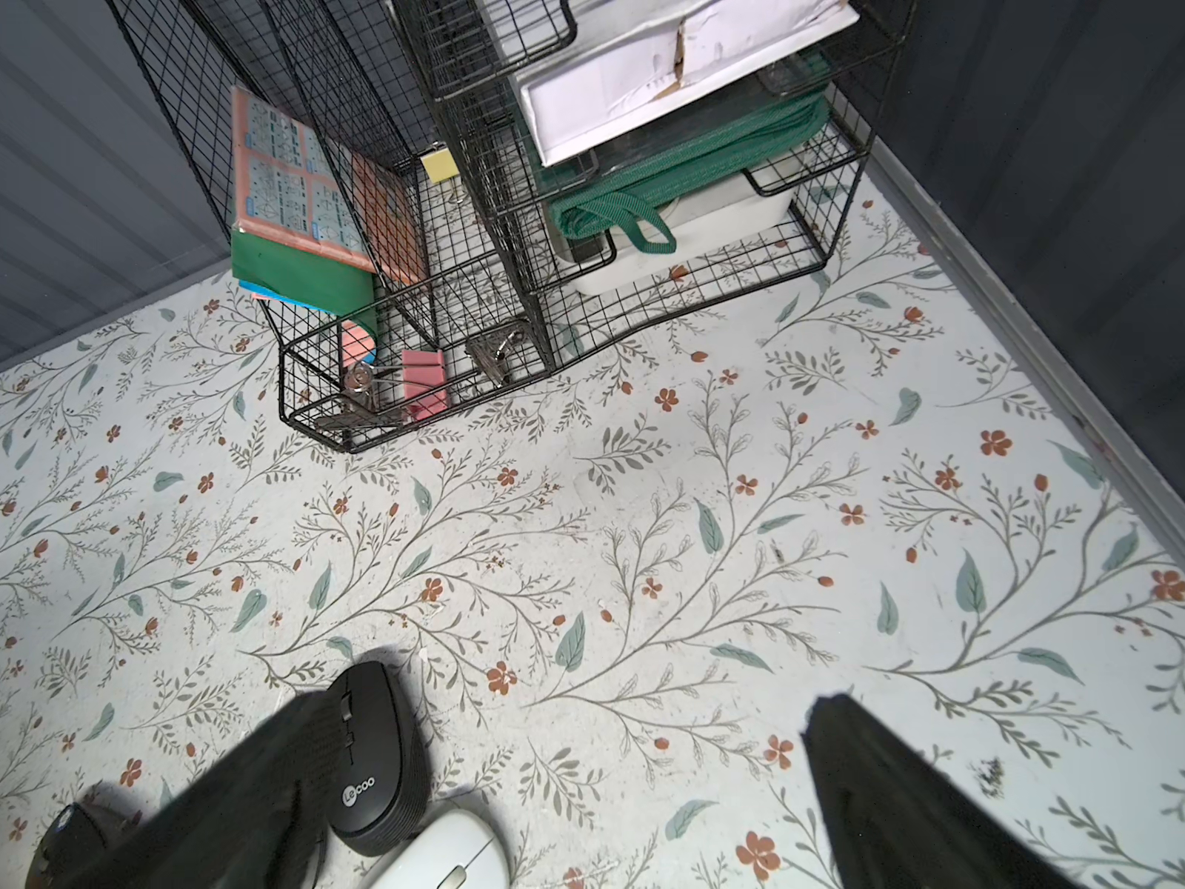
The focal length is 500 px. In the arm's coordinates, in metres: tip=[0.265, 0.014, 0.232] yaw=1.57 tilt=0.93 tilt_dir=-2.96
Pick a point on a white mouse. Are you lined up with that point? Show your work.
White mouse: at (453, 856)
Where the gripper would land if lowered vertically: (672, 703)
Offset right in the image ≈ -0.121 m
Offset up in the image ≈ -0.071 m
Image right, in the arm's axes = (cos(yaw), sin(yaw)) = (cos(1.57), sin(1.57)) = (0.001, 1.000)
Image up, in the arm's axes = (-sin(yaw), cos(yaw)) = (-1.000, 0.001)
Move = offset right × image right + offset up × image up = -0.121 × (0.001, 1.000) + (-0.071) × (-1.000, 0.001) = (0.071, -0.121) m
Goal = tip + move = (0.265, 0.014) + (0.071, -0.121) = (0.336, -0.107) m
Length of the move = √(0.071² + (-0.121)²) = 0.140 m
Lined up (within 0.02 m)? 0.140 ≥ 0.02, so no
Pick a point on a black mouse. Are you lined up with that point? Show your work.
Black mouse: at (384, 776)
Where the gripper would land if lowered vertically: (672, 703)
Offset right in the image ≈ -0.167 m
Offset up in the image ≈ -0.037 m
Image right, in the arm's axes = (cos(yaw), sin(yaw)) = (cos(1.57), sin(1.57)) = (0.001, 1.000)
Image up, in the arm's axes = (-sin(yaw), cos(yaw)) = (-1.000, 0.001)
Move = offset right × image right + offset up × image up = -0.167 × (0.001, 1.000) + (-0.037) × (-1.000, 0.001) = (0.037, -0.167) m
Goal = tip + move = (0.265, 0.014) + (0.037, -0.167) = (0.302, -0.153) m
Length of the move = √(0.037² + (-0.167)²) = 0.171 m
Lined up (within 0.02 m)? 0.171 ≥ 0.02, so no
